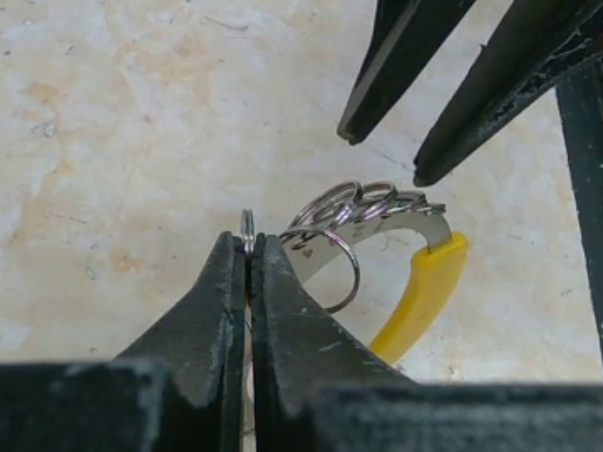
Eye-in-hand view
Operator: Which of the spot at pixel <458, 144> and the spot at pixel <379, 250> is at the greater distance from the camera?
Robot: spot at pixel <379, 250>
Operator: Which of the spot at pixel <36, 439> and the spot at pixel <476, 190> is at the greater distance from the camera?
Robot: spot at pixel <476, 190>
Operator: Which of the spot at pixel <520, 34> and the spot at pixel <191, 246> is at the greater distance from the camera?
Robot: spot at pixel <191, 246>
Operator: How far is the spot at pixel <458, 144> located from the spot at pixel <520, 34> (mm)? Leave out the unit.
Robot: 32
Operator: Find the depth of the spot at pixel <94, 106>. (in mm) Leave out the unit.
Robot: 329
